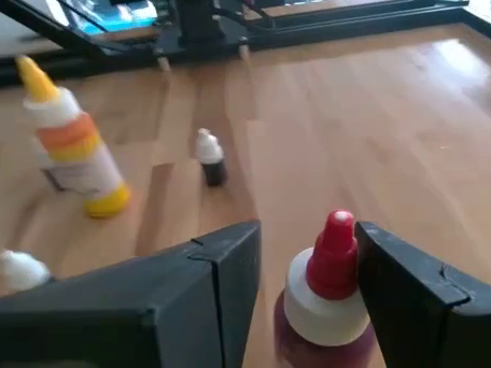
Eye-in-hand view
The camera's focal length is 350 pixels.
If this photo were mirrored top-to-bottom, would the red-capped bottle at pixel (323, 329) appear on the right or left of the tall yellow bottle at pixel (86, 172)?
1) right 2) left
1) right

Would nudging the camera leftward bring the tall yellow bottle at pixel (86, 172) closer to the middle of the view?
1) yes 2) no
1) yes

